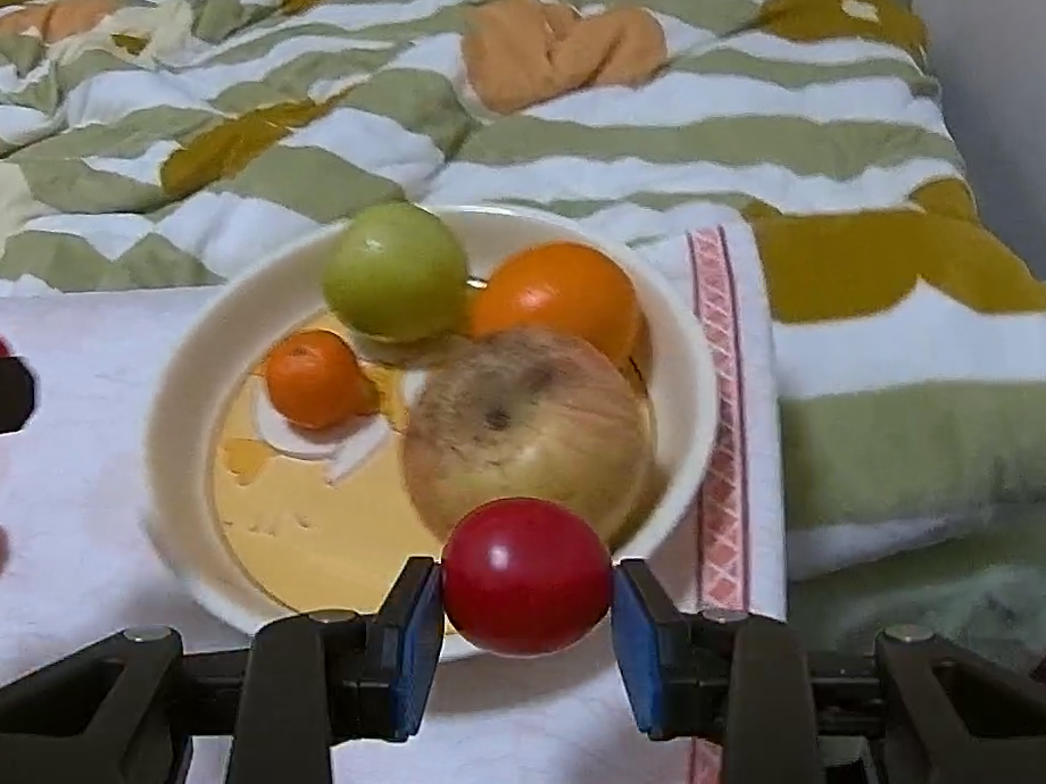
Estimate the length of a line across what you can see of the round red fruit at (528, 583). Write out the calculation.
Real size ~ 2.7 cm
Opposite edges: (528, 498), (528, 656)
Apparent size = 656 - 498 = 158 px
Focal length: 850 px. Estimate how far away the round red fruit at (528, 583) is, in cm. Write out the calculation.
Distance = focal length * real size / apparent size = 850 * 2.7 / 158 = 14.5 cm
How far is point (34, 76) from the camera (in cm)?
92.9
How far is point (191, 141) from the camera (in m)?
0.801
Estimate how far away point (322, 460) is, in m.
0.300
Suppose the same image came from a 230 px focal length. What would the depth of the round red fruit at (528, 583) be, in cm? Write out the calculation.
Distance = focal length * real size / apparent size = 230 * 2.7 / 158 = 3.9 cm
